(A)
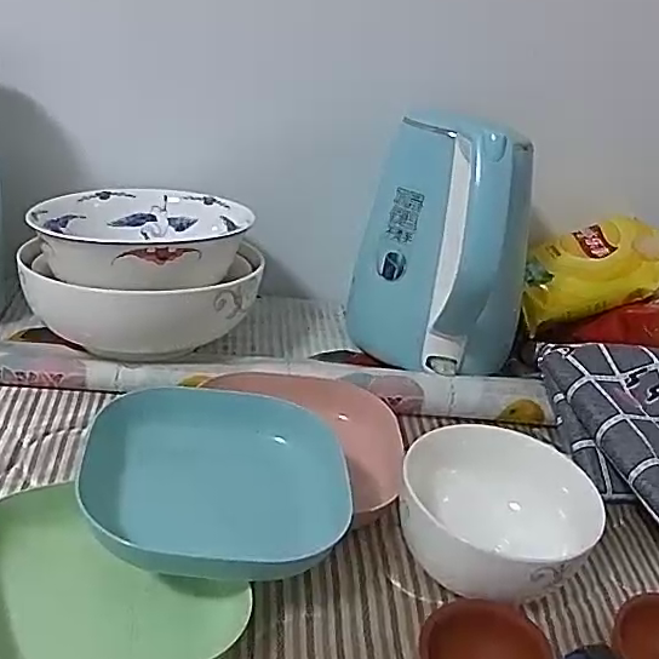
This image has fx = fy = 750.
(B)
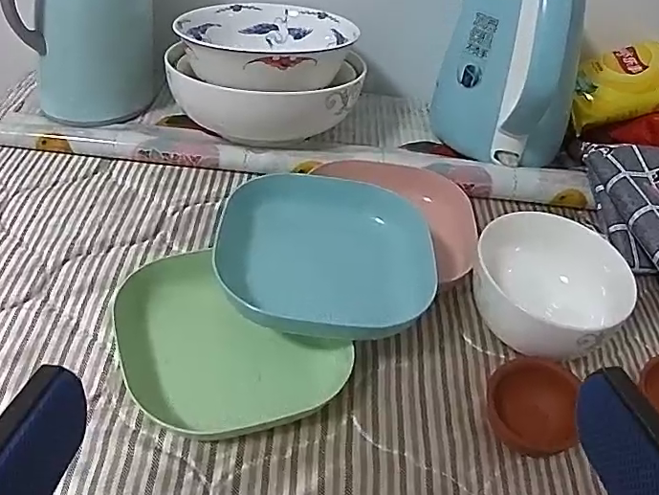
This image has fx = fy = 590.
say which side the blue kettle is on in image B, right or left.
left

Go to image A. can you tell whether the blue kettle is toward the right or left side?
right

